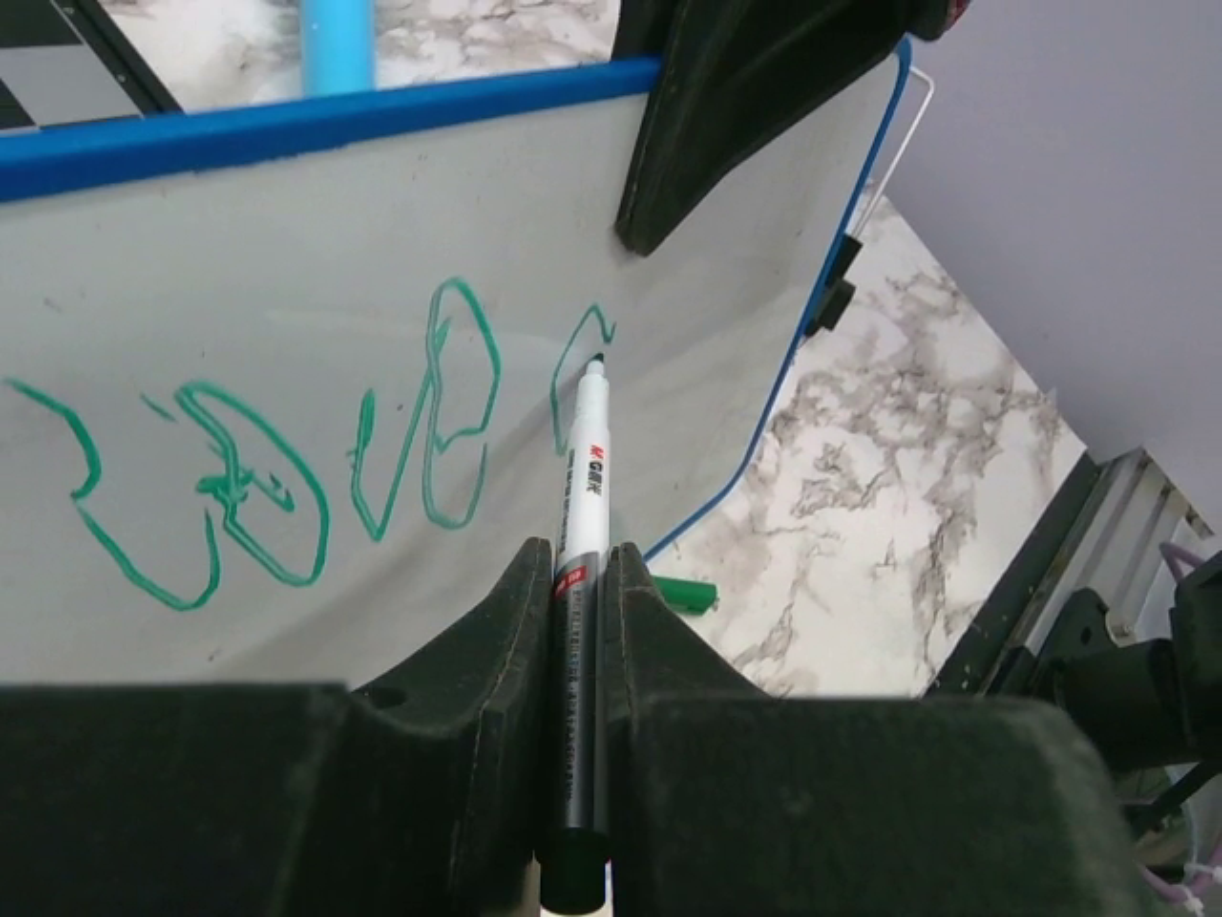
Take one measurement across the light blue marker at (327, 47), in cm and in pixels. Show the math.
Real size ≈ 3.2 cm
Endpoints: (302, 47), (373, 47)
Size in pixels = 373 - 302 = 71 px
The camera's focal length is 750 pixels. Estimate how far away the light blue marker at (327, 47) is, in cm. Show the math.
Distance = focal length · real size / size in pixels = 750 · 3.2 / 71 = 33.8 cm
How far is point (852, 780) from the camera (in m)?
0.032
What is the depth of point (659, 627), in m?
0.100
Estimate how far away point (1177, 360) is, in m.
0.585
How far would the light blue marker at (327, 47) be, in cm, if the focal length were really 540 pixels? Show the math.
Distance = focal length · real size / size in pixels = 540 · 3.2 / 71 = 24.3 cm
